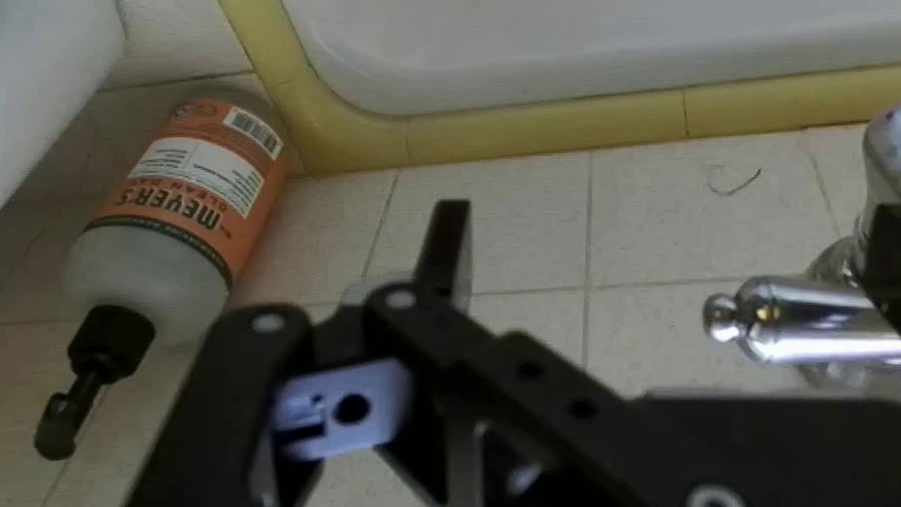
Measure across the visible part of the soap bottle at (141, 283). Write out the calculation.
Actual size: about 17.1 cm
Edges: (40, 419), (269, 115)
Size in pixels = sqrt((269 - 40)^2 + (419 - 115)^2) = 381 px
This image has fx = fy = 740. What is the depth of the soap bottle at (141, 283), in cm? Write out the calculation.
Depth = focal length * actual size / size in pixels = 740 * 17.1 / 381 = 33.2 cm
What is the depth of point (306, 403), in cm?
10.5
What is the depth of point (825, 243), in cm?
31.8
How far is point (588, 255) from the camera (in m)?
0.34
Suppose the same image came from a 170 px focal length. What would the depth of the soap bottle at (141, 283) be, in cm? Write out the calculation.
Depth = focal length * actual size / size in pixels = 170 * 17.1 / 381 = 7.6 cm
